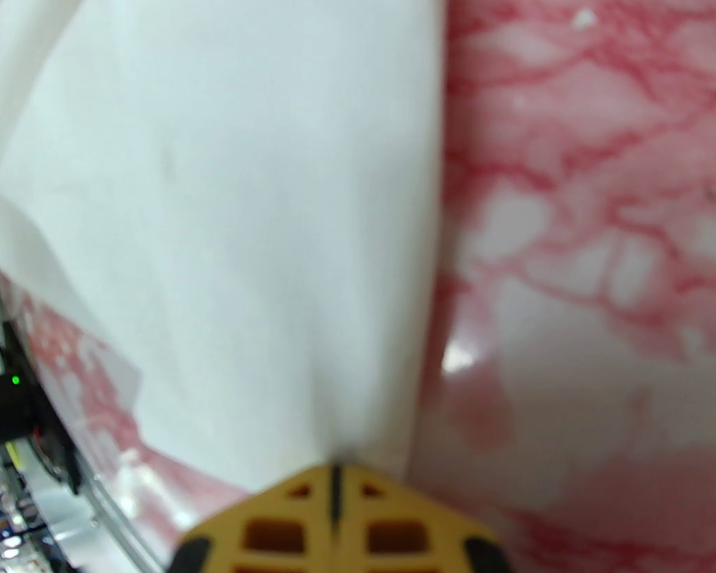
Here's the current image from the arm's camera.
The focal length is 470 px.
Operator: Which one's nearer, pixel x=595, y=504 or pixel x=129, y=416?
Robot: pixel x=595, y=504
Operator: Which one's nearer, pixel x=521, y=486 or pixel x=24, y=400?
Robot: pixel x=521, y=486
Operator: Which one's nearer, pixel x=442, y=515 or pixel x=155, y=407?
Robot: pixel x=442, y=515
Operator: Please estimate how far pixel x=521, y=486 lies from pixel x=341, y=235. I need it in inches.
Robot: 2 inches
